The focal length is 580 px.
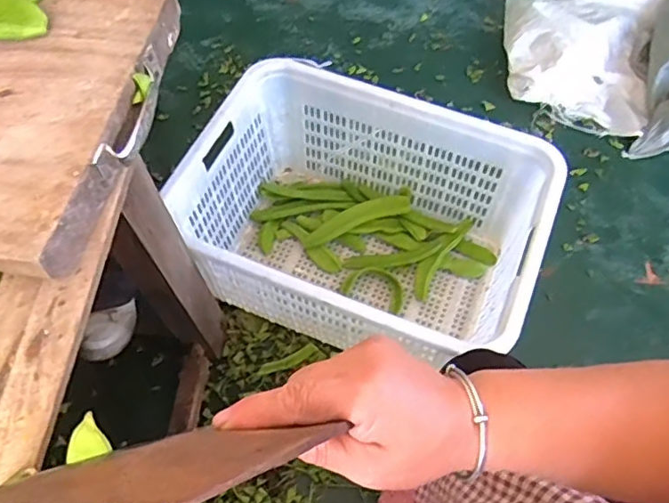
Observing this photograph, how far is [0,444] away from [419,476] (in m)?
0.290

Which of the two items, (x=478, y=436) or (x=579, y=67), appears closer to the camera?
(x=478, y=436)

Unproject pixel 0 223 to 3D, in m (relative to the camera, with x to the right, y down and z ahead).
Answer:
(-0.246, -0.021, 0.433)

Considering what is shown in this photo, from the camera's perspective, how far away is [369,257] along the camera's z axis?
1.219m

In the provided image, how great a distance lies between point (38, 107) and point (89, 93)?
0.042m

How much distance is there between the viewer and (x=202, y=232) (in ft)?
3.572

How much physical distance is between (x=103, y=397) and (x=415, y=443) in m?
0.994

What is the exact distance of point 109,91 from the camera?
0.494 metres

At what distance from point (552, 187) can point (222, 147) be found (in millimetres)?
592

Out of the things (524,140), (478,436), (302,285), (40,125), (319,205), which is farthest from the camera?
(319,205)

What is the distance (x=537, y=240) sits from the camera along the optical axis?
37.12 inches

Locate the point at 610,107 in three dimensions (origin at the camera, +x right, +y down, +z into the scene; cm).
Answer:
(69.6, -36.3, 146.1)

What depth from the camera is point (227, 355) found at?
1147 millimetres

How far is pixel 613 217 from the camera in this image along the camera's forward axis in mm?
1336

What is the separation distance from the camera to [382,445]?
11.61 inches

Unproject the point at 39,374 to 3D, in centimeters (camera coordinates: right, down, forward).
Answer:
(-21.3, 8.9, 42.2)

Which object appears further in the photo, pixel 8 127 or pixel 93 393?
pixel 93 393

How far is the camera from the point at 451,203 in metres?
1.235

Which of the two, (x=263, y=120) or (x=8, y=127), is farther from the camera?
(x=263, y=120)

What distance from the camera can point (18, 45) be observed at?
1.760ft

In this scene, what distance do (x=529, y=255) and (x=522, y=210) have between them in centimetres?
24.0

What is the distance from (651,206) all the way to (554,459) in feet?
4.120

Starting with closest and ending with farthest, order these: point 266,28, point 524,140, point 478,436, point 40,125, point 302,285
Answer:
point 478,436 < point 40,125 < point 302,285 < point 524,140 < point 266,28
